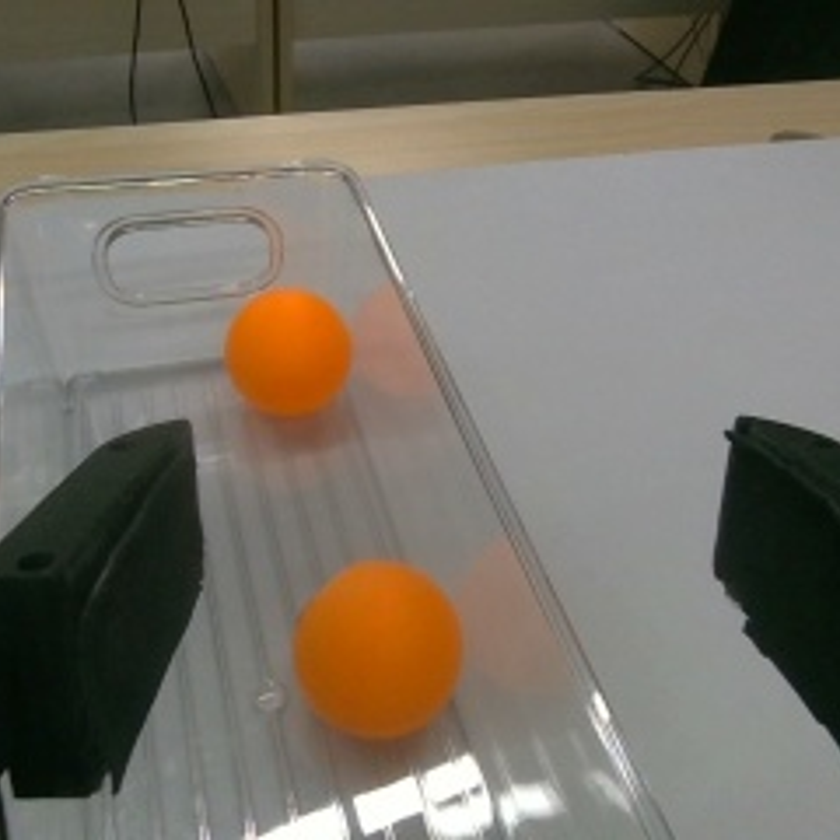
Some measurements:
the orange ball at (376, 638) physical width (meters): 0.04
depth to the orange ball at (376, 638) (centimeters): 17
